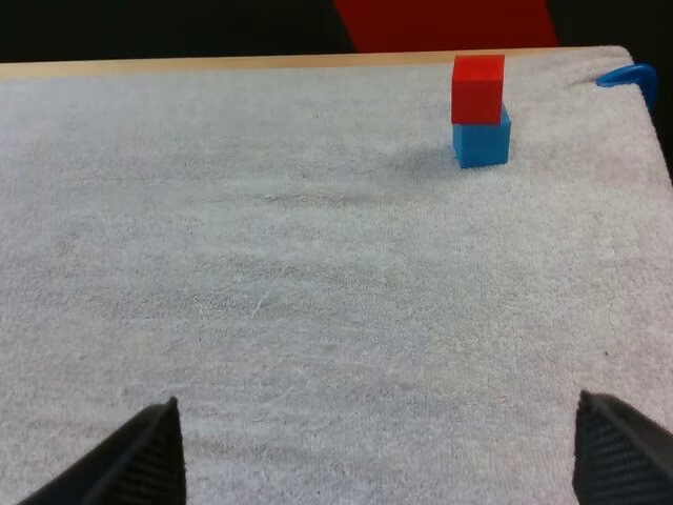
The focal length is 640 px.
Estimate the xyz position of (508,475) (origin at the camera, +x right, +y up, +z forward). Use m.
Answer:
(0.086, -0.111, 0.336)

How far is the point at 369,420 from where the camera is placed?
367 millimetres

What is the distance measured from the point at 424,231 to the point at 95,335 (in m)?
0.243

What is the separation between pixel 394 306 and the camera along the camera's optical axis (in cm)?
42.8

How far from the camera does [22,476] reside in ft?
1.190

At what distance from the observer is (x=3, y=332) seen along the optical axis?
44.7 centimetres

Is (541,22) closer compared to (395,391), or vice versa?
(395,391)

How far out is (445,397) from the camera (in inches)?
14.71

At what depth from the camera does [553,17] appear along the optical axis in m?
0.911

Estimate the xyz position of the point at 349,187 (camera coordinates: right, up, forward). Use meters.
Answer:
(0.004, 0.062, 0.526)

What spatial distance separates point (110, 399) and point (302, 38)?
74.0 cm

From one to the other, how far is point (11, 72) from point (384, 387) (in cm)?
63.2

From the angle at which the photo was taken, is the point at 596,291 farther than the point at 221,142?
No

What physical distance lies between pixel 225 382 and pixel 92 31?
30.73 inches

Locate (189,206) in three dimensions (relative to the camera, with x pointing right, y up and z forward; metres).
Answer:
(-0.127, 0.046, 0.529)

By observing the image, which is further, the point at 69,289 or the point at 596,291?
the point at 69,289

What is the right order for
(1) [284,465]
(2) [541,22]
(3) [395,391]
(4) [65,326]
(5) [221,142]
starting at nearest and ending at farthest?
(1) [284,465]
(3) [395,391]
(4) [65,326]
(5) [221,142]
(2) [541,22]

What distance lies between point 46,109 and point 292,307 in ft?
1.357

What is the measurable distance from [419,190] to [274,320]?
167 millimetres

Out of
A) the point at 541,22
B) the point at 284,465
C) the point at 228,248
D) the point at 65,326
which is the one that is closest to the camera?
the point at 284,465

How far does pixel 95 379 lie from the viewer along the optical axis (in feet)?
1.339

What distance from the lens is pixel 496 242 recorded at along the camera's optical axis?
0.464m

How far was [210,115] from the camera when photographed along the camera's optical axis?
0.633m
